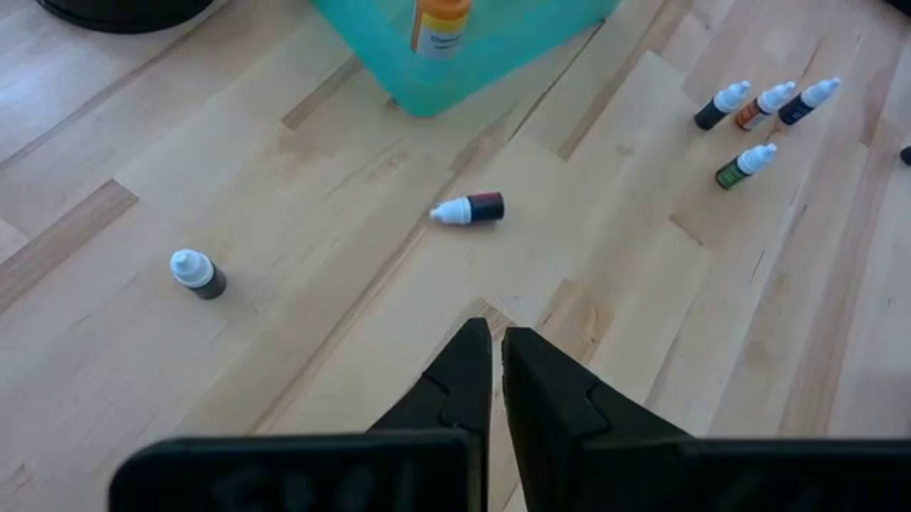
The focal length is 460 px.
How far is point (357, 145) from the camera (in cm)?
31.6
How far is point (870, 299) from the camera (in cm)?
36.2
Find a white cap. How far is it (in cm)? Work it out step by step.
Location: (191, 265)
Edges: (192, 249), (192, 286)
Size in the image = 286 - 249 = 37 px
Physical size ≈ 2.0 cm
Distance from the camera = focal length · physical size / size in the image = 460 · 2.0 / 37 = 24.9 cm
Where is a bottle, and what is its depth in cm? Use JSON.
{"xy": [722, 105], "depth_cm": 36.3}
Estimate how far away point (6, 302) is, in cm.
24.3
